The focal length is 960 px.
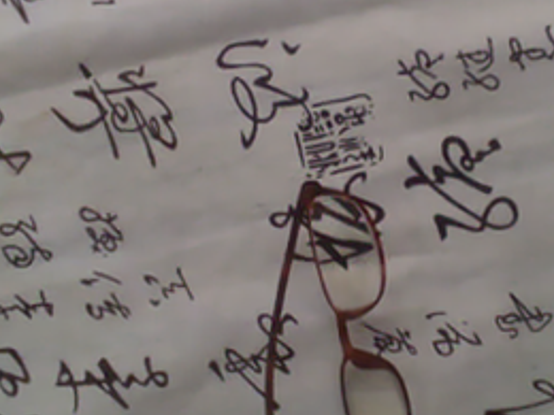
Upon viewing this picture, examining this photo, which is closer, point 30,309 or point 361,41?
point 361,41

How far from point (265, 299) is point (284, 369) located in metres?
0.029

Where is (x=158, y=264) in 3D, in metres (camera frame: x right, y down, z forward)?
(-0.045, 0.022, 0.374)

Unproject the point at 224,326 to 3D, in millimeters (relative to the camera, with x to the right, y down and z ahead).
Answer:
(-20, 46, 375)

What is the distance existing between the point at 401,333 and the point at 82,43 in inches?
6.37

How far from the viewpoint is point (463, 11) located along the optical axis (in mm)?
343

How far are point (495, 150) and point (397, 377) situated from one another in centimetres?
9.5

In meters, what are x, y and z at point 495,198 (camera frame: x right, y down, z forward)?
(0.081, -0.003, 0.354)

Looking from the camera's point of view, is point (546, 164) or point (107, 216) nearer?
point (546, 164)

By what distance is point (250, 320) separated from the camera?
0.373 metres

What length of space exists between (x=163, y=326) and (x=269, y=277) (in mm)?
46

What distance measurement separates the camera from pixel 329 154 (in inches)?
14.13

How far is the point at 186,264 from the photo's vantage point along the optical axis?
37.3cm

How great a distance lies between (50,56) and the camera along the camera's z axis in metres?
0.364

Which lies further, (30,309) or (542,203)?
(30,309)

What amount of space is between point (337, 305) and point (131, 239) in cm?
8.3

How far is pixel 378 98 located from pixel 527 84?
5.5 cm

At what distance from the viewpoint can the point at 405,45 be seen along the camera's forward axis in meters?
0.348

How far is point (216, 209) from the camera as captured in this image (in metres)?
0.367

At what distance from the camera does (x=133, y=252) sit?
1.228 feet

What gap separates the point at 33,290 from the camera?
38.2 cm
